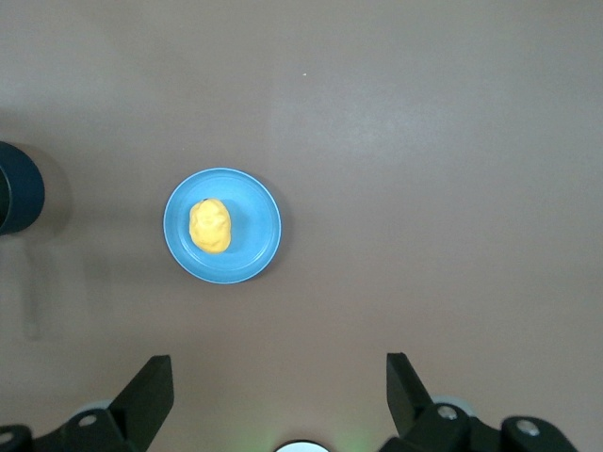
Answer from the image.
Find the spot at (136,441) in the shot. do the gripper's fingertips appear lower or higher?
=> higher
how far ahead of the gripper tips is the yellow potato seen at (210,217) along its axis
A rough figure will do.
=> 42 centimeters
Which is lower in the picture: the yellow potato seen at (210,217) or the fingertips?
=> the fingertips
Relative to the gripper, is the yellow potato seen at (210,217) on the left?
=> yes
